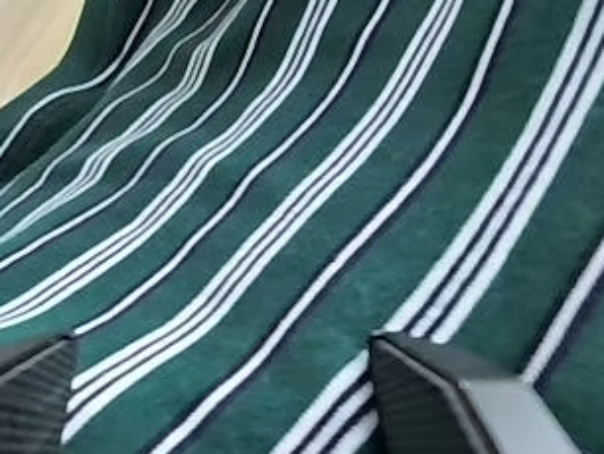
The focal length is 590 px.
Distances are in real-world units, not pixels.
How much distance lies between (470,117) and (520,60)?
0.053 feet

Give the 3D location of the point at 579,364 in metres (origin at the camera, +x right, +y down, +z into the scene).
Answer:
(0.044, 0.022, 0.102)

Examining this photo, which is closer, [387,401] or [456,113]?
[387,401]

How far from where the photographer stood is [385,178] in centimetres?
13.9

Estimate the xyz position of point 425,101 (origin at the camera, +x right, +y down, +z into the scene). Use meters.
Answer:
(0.028, -0.029, 0.150)

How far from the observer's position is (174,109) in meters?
0.200

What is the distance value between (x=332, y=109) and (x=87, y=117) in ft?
0.362

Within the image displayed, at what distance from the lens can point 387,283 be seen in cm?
12.1

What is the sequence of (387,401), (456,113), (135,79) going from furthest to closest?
(135,79), (456,113), (387,401)

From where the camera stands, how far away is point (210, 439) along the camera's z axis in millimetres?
106

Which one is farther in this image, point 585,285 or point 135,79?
point 135,79

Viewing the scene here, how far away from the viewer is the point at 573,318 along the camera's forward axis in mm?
106

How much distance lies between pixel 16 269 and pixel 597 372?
0.143 meters

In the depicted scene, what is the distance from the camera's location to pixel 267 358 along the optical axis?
11.5cm

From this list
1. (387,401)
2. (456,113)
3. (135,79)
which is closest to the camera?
(387,401)

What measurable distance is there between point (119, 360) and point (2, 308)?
0.050 m

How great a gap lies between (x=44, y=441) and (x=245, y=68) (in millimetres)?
141

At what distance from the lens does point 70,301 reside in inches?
5.74

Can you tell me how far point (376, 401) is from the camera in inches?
4.06

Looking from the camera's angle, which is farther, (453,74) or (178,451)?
(453,74)

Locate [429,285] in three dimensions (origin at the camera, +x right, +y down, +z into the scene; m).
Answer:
(0.024, 0.011, 0.119)

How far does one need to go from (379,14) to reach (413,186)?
0.064 m

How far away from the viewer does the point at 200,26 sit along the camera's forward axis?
232 mm
